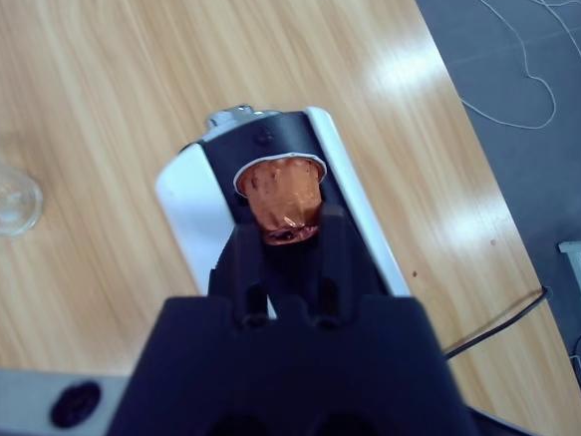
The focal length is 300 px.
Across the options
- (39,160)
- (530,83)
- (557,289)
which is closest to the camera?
(39,160)

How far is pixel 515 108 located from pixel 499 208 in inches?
58.33

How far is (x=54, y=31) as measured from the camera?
0.32 m

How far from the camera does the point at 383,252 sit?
0.14m

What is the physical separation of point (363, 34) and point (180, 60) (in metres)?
0.25

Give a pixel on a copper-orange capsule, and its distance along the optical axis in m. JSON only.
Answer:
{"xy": [280, 198], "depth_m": 0.109}

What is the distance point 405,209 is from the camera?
0.39 m

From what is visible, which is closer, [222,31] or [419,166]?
[222,31]

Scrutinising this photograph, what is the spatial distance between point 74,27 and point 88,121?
10.9 cm

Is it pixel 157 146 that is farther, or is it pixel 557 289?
pixel 557 289

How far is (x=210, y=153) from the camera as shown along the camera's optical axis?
120 millimetres

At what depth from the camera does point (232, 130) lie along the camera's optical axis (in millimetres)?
122

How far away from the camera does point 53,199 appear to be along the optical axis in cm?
29.4

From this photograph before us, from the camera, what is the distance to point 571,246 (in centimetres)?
141.0

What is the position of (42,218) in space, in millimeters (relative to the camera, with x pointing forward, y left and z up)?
(289, 245, 0)

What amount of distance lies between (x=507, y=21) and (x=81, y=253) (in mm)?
2188

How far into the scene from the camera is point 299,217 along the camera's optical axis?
0.351ft

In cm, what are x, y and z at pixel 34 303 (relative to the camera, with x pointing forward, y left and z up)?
(27.7, 24.6, -8.2)
